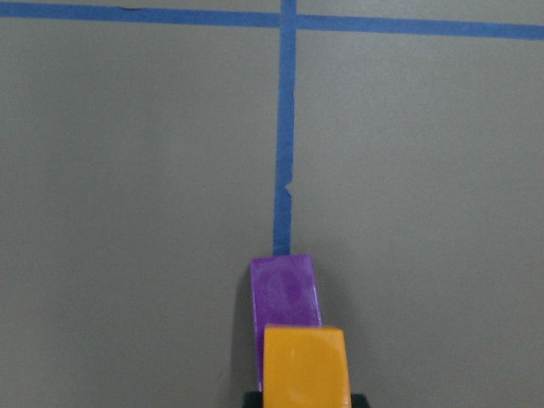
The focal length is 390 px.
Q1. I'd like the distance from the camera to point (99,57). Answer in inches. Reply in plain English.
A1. In camera coordinates, point (99,57) has a depth of 9.3 in.

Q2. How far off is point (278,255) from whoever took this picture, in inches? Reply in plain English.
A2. From where the picture was taken, point (278,255) is about 8.7 in away.

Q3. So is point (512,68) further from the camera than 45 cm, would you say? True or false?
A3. False.

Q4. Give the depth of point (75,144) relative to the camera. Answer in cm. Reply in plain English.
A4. The z-distance from the camera to point (75,144) is 22.8 cm.

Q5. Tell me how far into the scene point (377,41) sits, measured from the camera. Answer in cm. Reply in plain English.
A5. Measured from the camera, point (377,41) is 24.5 cm away.

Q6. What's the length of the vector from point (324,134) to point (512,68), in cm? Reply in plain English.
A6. The straight-line distance between point (324,134) and point (512,68) is 12.8 cm.

